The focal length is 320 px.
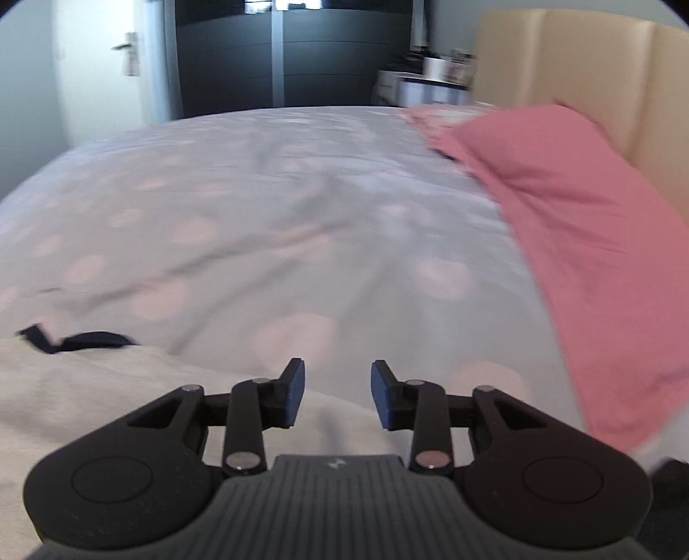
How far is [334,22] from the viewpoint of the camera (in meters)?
1.488

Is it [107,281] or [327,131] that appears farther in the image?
[327,131]

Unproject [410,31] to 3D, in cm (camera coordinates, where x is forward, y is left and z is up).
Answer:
(154.5, -44.5, 166.5)

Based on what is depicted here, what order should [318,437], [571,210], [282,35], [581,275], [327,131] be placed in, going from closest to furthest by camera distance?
[318,437] → [581,275] → [571,210] → [327,131] → [282,35]

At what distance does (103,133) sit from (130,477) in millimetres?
2619

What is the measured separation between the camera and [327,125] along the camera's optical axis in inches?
34.05

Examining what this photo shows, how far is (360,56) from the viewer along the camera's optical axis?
64.99 inches

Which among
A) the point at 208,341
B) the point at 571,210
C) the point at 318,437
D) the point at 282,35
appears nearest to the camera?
the point at 318,437

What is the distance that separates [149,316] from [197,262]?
9.4 centimetres

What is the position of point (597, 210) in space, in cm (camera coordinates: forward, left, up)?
(34.0, -36.2, 11.2)

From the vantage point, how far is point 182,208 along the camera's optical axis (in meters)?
0.468

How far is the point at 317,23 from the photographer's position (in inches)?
58.47

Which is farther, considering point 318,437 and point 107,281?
point 107,281

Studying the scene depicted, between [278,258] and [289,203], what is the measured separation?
0.142 metres

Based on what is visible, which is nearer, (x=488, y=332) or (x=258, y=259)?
(x=488, y=332)

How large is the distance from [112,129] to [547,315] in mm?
2593

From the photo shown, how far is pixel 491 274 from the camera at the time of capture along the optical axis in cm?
36.0

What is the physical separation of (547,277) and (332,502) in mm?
404

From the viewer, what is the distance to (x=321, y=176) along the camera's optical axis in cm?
55.5

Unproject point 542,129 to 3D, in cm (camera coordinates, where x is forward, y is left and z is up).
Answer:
(48.6, -39.6, 31.7)

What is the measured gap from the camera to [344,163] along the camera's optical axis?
0.605m

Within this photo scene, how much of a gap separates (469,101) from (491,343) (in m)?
1.343

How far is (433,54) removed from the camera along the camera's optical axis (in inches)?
57.18
